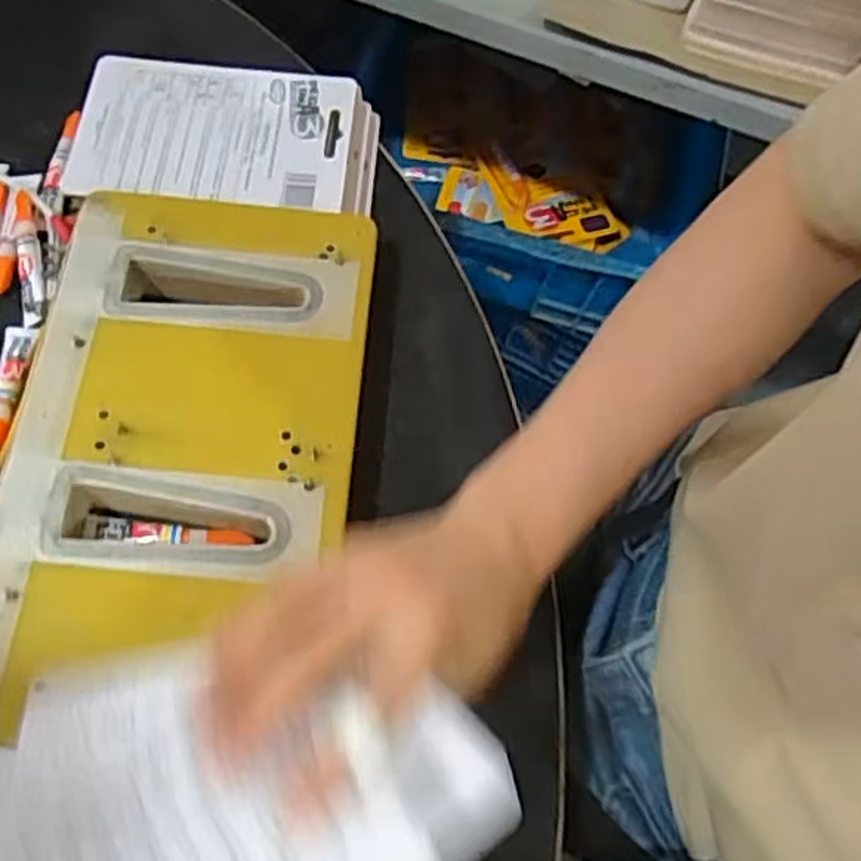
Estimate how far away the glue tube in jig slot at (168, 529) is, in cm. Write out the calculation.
Edge pixels: (93, 527), (262, 540)
True span: about 8.6 cm
Span in the image = sqrt((262 - 93)^2 + (540 - 527)^2) = 169 px
Focal length: about 860 px
Distance from the camera = focal length * true span / span in the image = 860 * 8.6 / 169 = 43.8 cm
